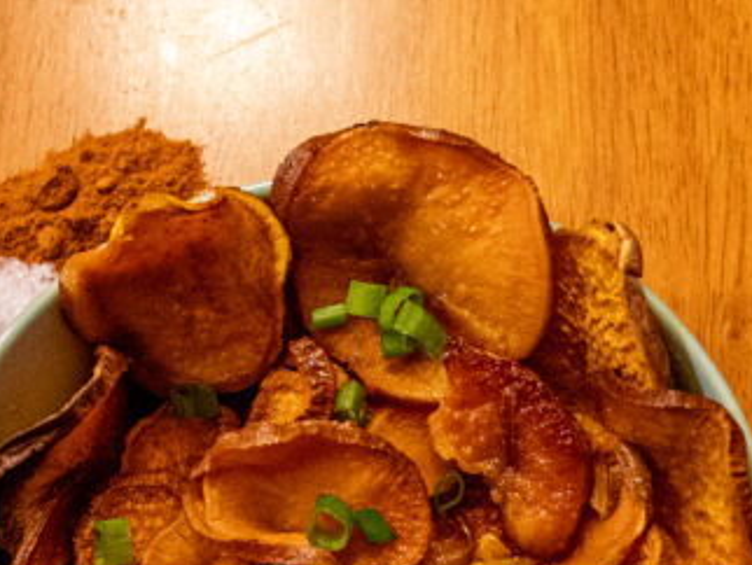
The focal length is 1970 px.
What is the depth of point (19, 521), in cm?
34.8
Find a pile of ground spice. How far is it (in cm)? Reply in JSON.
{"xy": [75, 194], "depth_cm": 43.1}
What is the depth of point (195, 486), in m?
0.354
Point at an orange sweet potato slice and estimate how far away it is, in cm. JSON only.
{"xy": [416, 243], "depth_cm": 35.9}
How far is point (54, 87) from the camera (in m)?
0.442
